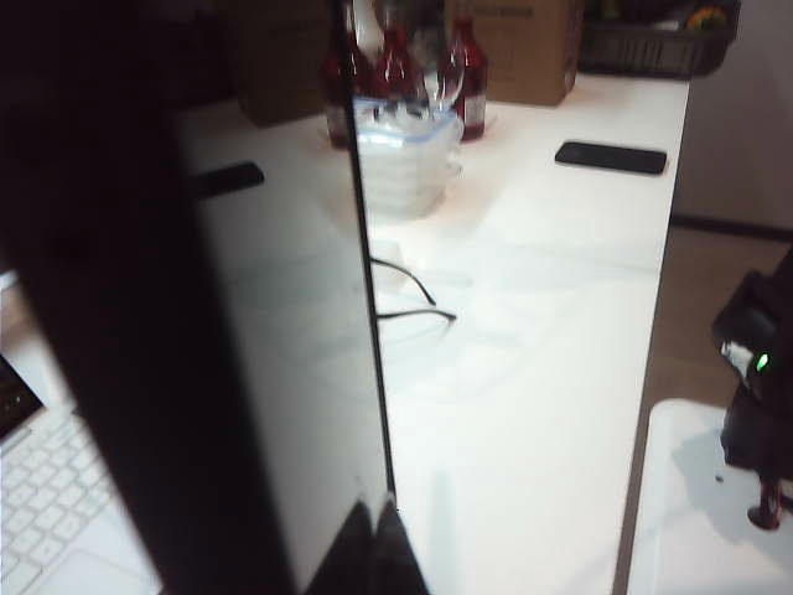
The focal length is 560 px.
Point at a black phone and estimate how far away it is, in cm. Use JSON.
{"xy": [576, 154], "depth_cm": 92.5}
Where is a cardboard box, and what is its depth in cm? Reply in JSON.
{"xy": [529, 37], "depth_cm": 109.7}
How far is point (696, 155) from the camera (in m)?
1.967
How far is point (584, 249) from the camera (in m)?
0.693
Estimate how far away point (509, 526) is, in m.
0.397
